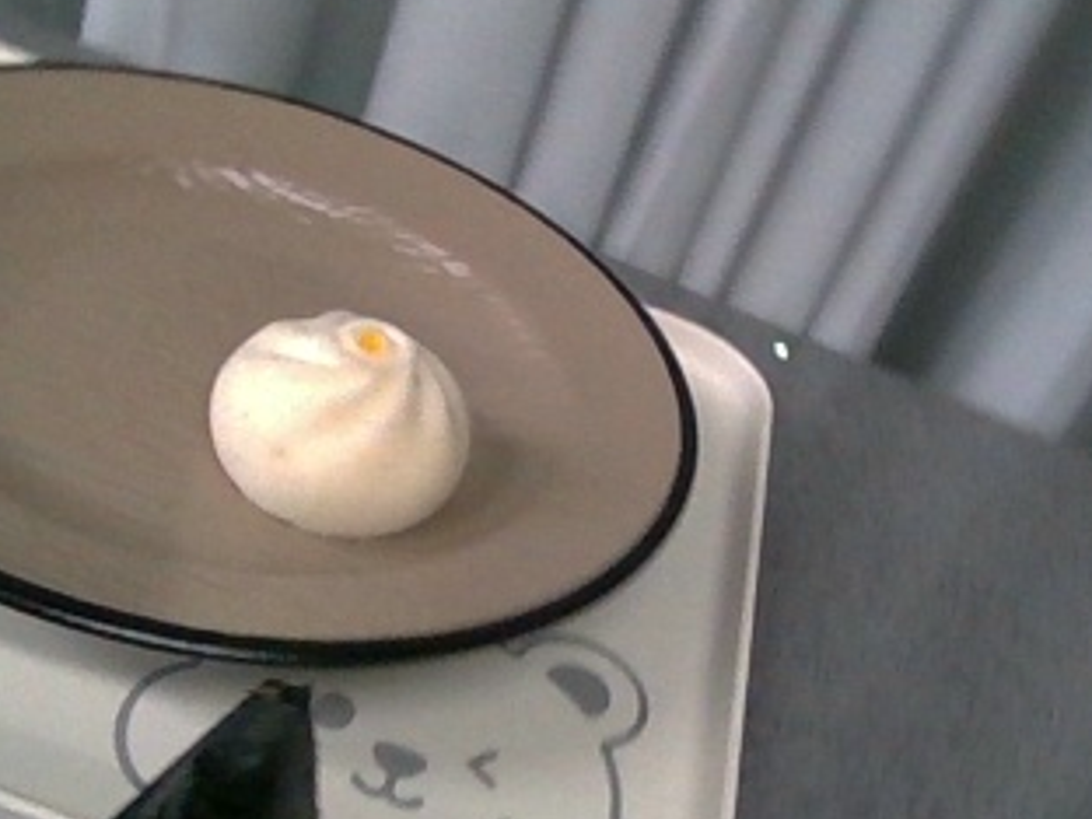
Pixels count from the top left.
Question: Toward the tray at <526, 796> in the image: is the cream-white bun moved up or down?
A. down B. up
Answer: A. down

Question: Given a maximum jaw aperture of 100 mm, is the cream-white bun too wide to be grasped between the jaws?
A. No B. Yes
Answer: A. No

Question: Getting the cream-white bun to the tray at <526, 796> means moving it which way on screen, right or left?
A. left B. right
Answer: B. right

